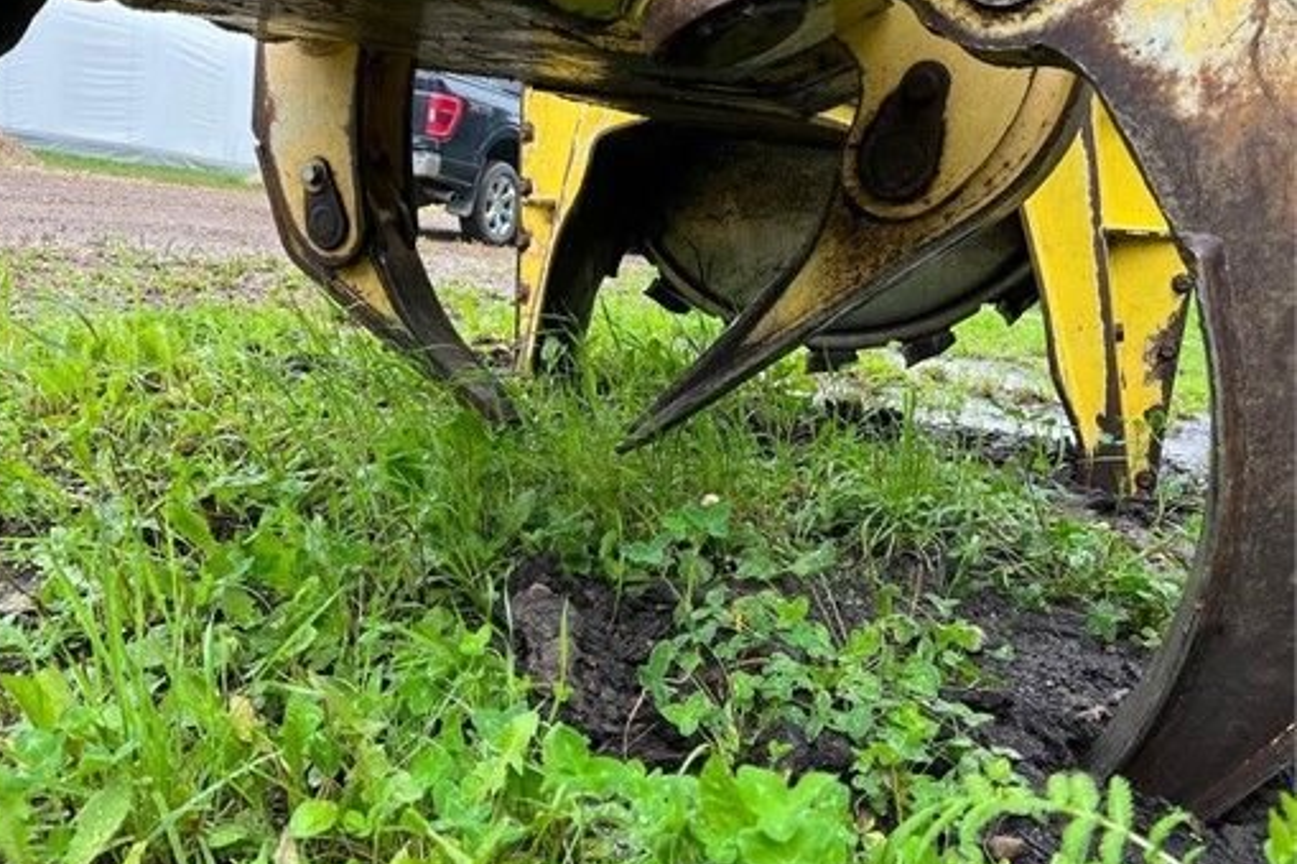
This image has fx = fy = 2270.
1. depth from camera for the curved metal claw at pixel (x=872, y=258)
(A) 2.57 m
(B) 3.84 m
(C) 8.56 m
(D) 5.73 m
B
